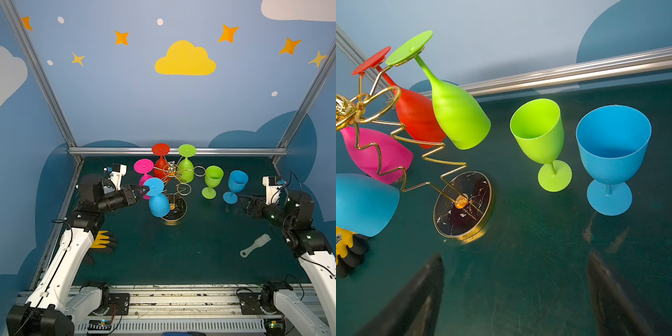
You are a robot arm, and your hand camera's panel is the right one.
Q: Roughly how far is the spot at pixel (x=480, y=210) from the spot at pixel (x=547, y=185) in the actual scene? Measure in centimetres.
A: 15.5 cm
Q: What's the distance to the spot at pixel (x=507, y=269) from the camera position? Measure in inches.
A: 13.9 in
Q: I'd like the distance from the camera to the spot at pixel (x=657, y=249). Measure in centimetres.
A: 27.9 cm
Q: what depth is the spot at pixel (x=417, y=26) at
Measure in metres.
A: 0.545 m
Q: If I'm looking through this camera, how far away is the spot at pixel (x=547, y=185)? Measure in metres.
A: 0.405 m
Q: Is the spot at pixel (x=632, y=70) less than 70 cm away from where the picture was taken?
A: Yes
